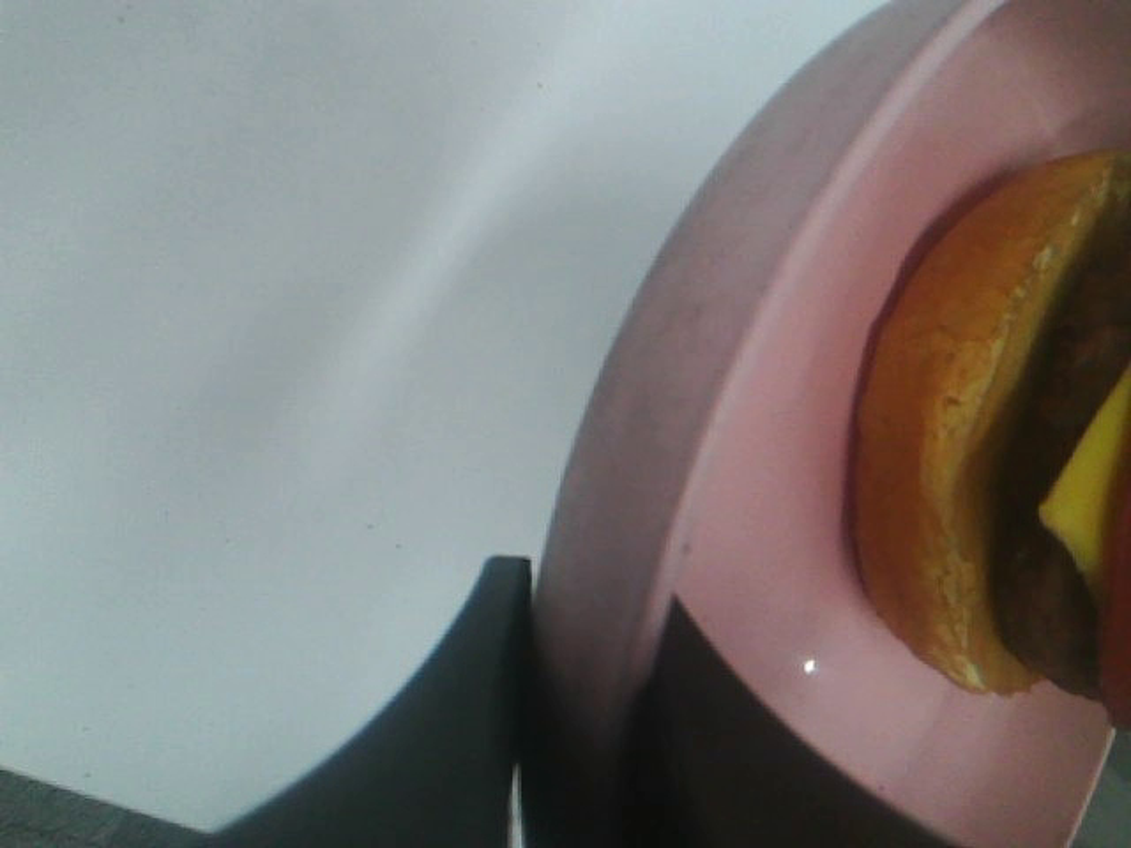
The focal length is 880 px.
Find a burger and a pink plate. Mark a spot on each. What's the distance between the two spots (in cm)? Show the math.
Burger: at (992, 469), depth ≈ 13.9 cm
Pink plate: at (725, 370), depth ≈ 7.9 cm
Offset across the image ≈ 5.4 cm
Depth offset = 13.9 - 7.9 = 6.0 cm
Total distance = √(offset across the image² + depth offset²) = √(5.4² + 6.0²) = 8.1 cm
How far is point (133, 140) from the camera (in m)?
0.211
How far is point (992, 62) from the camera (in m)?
0.136
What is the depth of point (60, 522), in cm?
21.2
